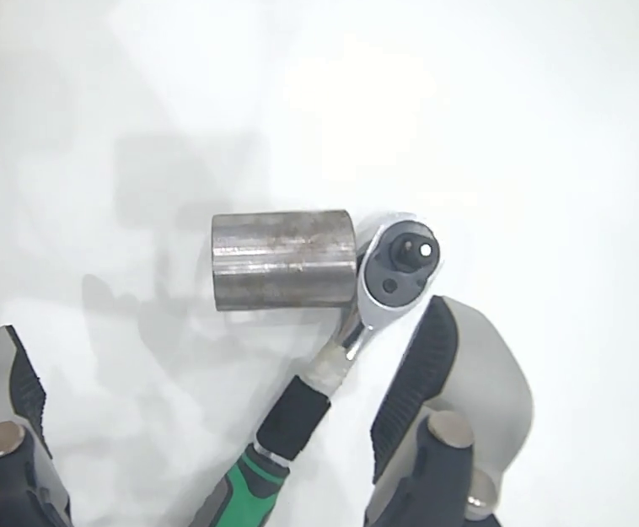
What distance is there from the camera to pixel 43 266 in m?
0.160

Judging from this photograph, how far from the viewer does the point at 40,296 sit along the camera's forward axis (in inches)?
6.33

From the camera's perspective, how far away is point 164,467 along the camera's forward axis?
0.571 feet

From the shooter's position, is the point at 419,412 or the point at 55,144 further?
the point at 55,144

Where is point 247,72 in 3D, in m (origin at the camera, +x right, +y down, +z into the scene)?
(-0.030, -0.079, 0.171)

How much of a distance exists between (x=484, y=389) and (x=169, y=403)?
0.135 metres

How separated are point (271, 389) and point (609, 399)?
6.21 inches

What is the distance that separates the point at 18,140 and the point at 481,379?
0.193 meters

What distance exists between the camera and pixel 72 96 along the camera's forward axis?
0.522 ft

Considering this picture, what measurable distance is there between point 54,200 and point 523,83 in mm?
210

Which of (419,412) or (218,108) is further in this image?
(218,108)

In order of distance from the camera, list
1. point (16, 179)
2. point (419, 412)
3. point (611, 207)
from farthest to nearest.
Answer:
1. point (611, 207)
2. point (16, 179)
3. point (419, 412)

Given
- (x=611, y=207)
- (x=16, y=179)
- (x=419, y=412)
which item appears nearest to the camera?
(x=419, y=412)

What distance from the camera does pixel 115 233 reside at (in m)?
0.165

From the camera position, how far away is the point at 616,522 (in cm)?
21.2

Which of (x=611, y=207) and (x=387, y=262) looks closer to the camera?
(x=387, y=262)

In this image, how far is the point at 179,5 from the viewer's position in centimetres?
16.5

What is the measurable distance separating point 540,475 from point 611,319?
79 mm

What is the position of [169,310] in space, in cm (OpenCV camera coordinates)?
(-6.6, 2.3, 17.1)

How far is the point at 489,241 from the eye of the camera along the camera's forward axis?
7.58 inches

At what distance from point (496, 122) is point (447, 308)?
0.117 m

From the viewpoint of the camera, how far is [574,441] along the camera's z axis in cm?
20.5

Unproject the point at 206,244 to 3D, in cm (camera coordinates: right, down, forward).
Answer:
(-4.9, -0.6, 17.2)
